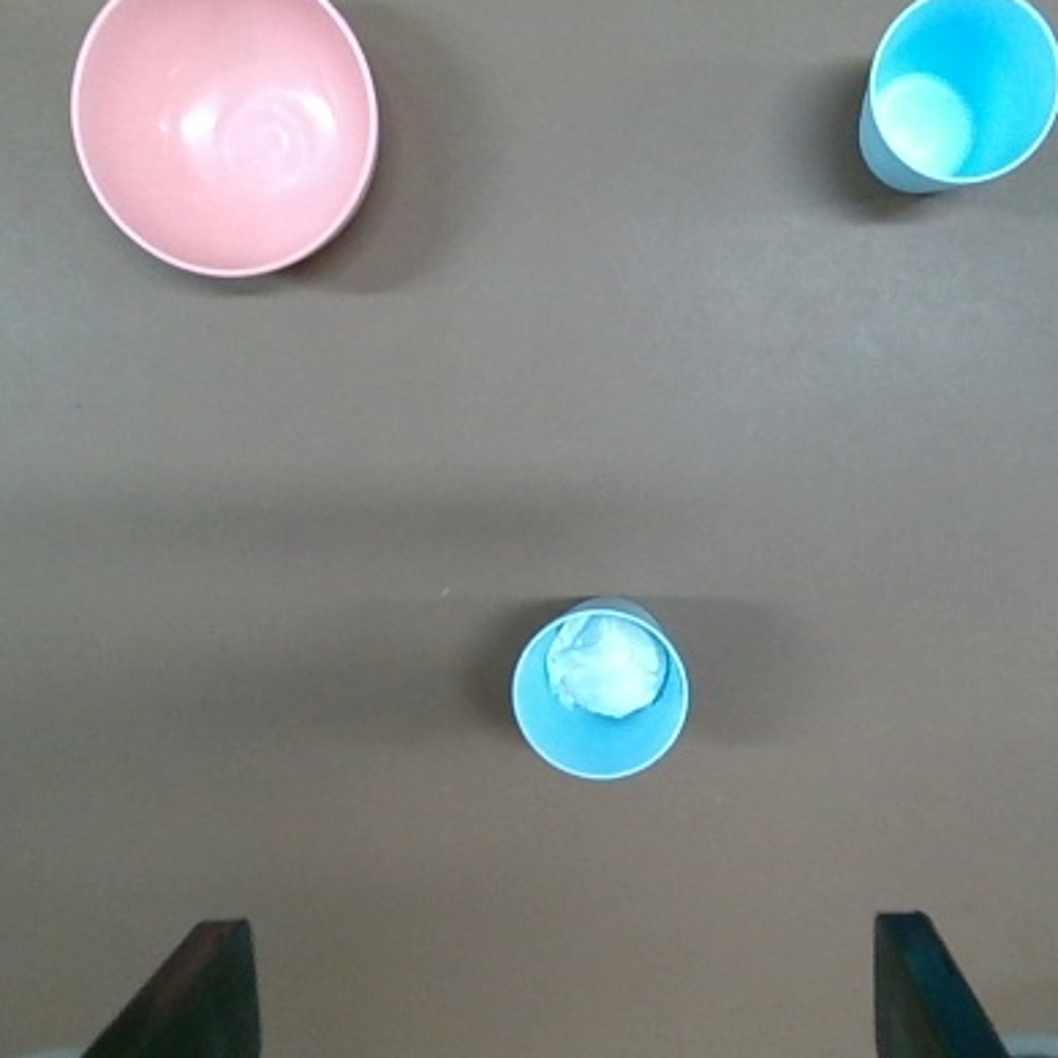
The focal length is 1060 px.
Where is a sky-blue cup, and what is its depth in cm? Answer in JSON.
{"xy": [966, 80], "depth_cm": 47.6}
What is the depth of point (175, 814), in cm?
56.0
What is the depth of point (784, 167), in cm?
50.0
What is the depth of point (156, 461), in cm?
53.1
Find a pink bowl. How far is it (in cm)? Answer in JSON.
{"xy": [224, 99], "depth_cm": 48.9}
